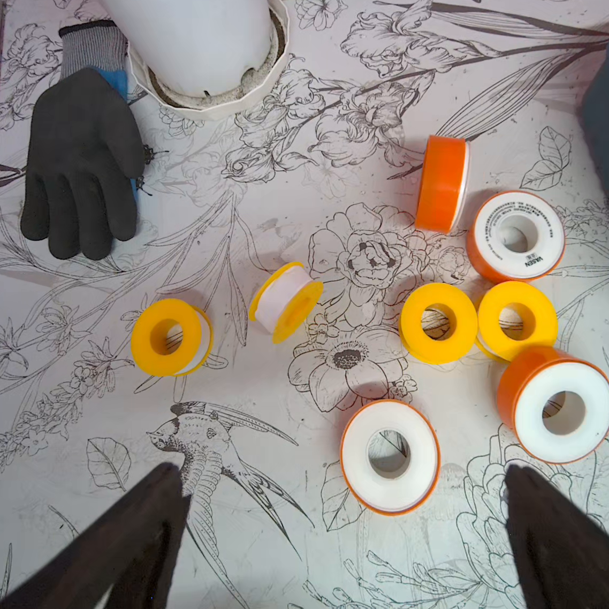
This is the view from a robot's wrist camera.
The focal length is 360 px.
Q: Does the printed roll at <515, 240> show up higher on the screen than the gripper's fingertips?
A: Yes.
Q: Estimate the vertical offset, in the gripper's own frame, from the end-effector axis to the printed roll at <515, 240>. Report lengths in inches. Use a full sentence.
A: The TCP, moving up or down in gripper coordinates to center on the printed roll at <515, 240>, needs to go 0.9 inches down.
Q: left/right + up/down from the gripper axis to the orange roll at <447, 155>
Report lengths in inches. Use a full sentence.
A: The sideways and vertical offset from the gripper's axis to the orange roll at <447, 155> is 3.0 inches right and 1.8 inches up.
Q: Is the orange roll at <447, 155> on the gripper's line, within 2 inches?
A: No
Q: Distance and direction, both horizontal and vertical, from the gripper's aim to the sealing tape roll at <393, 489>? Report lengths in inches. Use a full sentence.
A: The end effector points straight at the sealing tape roll at <393, 489> after shifting 1.3 inches right and 5.9 inches down.
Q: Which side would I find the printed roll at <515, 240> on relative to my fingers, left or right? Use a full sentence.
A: Aligning the TCP with the printed roll at <515, 240> requires a shift to the right.
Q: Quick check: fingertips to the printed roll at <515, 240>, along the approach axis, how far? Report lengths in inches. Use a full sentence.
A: Along the gripper's pointing direction, the printed roll at <515, 240> lies ahead of the fingertips by 9.1 inches.
